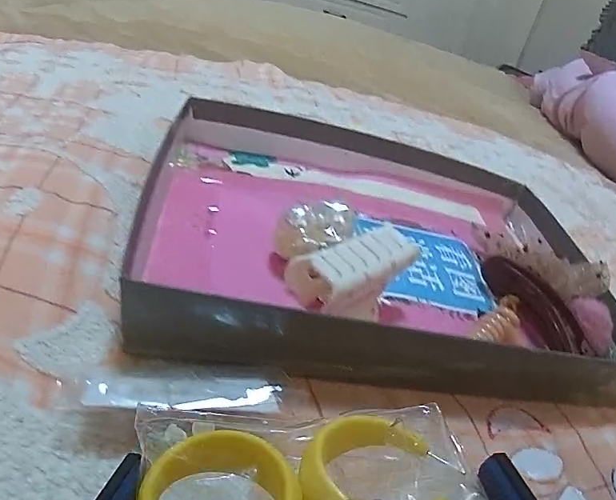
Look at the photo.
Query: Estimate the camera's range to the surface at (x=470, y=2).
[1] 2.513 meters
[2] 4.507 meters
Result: 1
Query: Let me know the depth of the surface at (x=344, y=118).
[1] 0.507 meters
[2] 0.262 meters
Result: 1
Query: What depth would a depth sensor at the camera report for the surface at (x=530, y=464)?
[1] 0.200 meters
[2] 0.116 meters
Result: 1
